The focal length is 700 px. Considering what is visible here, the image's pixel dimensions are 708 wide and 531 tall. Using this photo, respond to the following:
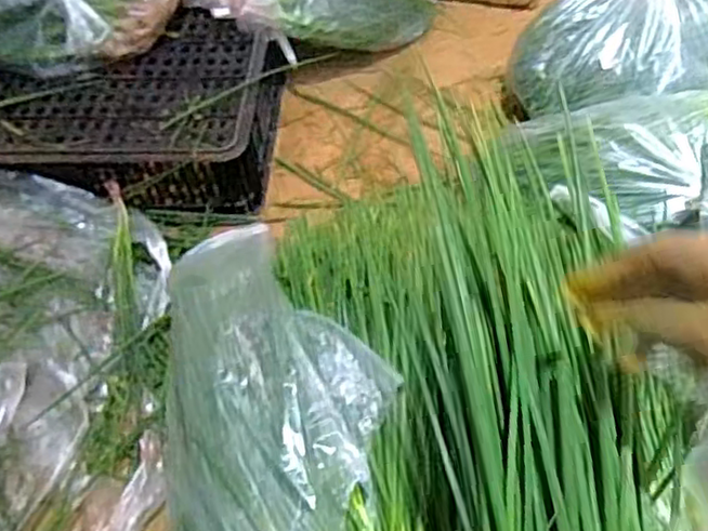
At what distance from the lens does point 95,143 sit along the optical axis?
1.113m

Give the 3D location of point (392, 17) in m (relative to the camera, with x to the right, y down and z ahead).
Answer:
(0.079, -0.460, 1.305)

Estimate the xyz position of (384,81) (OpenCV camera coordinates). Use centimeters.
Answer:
(6.6, -34.8, 133.1)

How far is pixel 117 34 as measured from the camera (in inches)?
46.28

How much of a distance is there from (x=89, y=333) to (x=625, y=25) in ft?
3.037

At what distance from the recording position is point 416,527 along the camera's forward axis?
1.998 feet

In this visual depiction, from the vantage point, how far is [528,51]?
3.805ft

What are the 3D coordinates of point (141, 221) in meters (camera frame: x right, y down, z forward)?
(-0.298, -0.064, 1.074)

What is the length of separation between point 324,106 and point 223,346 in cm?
70.7

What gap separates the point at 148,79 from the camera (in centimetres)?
117.5

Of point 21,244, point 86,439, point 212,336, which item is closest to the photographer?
point 212,336

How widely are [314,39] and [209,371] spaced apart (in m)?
0.747

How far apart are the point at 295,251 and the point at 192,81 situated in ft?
1.763

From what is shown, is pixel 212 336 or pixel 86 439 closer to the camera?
pixel 212 336

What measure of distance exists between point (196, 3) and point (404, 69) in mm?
382

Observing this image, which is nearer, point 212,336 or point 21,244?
point 212,336

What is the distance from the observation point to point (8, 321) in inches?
40.21

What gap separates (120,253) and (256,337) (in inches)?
17.72

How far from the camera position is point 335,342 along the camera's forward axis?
66.7 cm

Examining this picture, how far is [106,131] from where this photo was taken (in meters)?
1.128

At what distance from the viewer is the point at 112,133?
1126mm

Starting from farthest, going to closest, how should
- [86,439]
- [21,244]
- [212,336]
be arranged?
[21,244] → [86,439] → [212,336]
